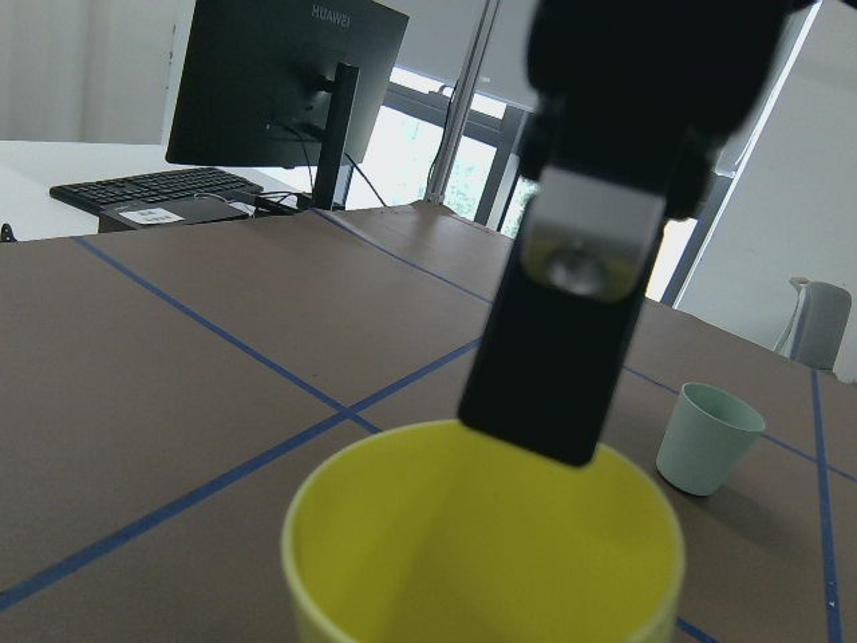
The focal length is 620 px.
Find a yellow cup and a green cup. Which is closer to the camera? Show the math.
Yellow cup: pixel (435, 532), depth: about 13.7 cm
Green cup: pixel (713, 429), depth: about 53.7 cm
Comparison: 13.7 < 53.7
Closer: yellow cup
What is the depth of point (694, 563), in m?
0.485
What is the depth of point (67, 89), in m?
2.244
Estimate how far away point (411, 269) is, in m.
0.916
